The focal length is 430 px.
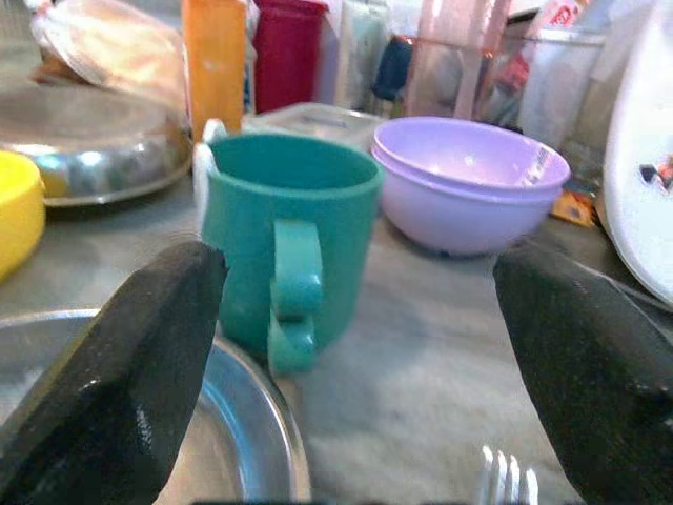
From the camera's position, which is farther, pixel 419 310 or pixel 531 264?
pixel 419 310

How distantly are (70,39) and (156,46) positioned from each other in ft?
0.224

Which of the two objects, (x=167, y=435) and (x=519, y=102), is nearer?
(x=167, y=435)

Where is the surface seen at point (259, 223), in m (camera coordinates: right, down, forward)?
(-0.029, -0.008, 0.154)

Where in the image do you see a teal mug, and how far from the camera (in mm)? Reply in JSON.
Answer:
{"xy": [286, 251], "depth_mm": 142}

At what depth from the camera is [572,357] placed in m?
0.070

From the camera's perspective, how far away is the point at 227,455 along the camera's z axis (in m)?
0.148

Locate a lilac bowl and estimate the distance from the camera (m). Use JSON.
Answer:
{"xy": [468, 182], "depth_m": 0.260}

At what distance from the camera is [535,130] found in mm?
472

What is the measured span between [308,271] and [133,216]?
0.235 metres

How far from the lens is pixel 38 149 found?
27.2cm

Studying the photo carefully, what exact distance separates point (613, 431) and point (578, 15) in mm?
494

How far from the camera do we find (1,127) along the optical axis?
28.6 centimetres

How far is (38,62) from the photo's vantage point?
20.89 inches

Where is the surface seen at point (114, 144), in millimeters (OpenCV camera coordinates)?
(-157, -71, 298)

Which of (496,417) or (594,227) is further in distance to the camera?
(594,227)

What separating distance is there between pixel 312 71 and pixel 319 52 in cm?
2.4

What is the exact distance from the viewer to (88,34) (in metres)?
0.375

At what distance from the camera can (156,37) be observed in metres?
0.404
